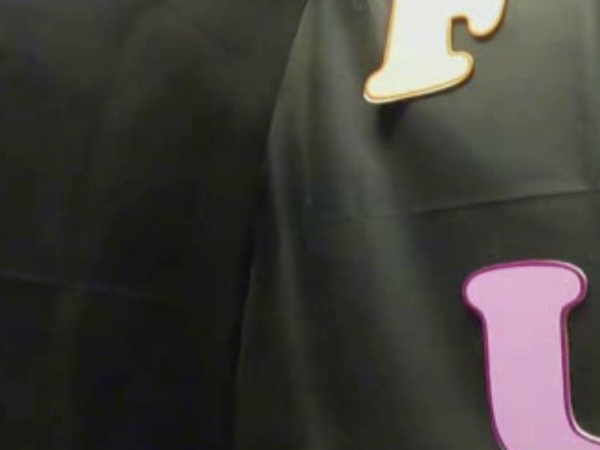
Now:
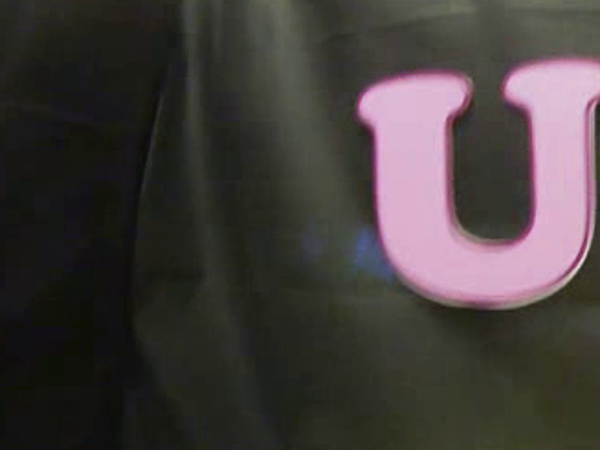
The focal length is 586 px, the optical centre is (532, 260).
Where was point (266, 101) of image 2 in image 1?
[365, 277]
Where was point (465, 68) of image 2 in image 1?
[579, 256]
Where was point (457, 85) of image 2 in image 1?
[573, 275]
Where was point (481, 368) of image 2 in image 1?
out of view
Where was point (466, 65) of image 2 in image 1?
[581, 251]
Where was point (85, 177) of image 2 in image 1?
[174, 357]
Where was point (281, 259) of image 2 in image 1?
[390, 443]
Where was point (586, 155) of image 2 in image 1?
out of view
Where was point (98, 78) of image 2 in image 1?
[179, 251]
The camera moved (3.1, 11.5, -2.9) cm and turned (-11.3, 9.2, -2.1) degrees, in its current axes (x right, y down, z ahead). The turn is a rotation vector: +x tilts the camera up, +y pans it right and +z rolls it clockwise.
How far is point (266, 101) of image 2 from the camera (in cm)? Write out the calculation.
Match in image 1: (365, 277)
Lens distortion: too large to triangulate
Depth by eye ≈ 69.7 cm
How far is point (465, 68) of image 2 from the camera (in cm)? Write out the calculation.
Match in image 1: (579, 256)
Lens distortion: too large to triangulate
Depth by eye ≈ 65.1 cm
